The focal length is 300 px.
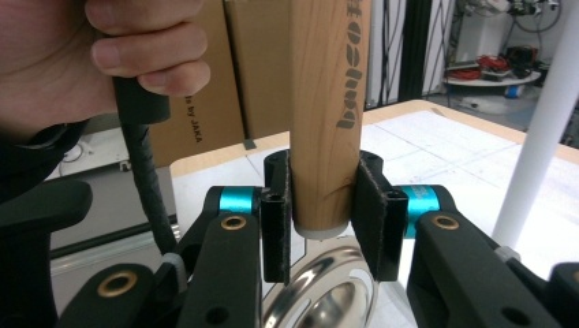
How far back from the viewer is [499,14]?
257.9 cm

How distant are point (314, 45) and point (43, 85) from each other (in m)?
0.155

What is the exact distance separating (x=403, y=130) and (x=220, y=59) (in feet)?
4.707

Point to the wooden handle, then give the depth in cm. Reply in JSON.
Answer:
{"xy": [327, 103], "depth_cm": 8.7}

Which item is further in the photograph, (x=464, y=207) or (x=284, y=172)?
(x=464, y=207)

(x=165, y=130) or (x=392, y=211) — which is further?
(x=165, y=130)

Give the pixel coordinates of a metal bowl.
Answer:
(321,301)

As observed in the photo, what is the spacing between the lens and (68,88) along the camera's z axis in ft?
0.523

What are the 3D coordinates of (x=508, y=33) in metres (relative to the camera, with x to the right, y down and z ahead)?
(2.177, -1.290, 2.922)

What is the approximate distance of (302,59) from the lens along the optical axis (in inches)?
3.35

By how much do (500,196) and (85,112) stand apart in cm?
39.7

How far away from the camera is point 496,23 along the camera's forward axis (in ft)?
8.724

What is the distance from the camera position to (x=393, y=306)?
240 millimetres

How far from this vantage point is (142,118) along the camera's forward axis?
6.22 inches

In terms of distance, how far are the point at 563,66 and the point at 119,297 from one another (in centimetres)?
25.7

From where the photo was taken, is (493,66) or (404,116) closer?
(404,116)

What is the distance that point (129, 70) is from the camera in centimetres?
13.7

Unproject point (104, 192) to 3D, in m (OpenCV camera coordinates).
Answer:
(-1.093, 0.169, 1.746)

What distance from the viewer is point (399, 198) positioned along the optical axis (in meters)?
0.075

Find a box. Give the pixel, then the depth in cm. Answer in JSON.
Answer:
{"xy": [210, 108], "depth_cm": 182.1}
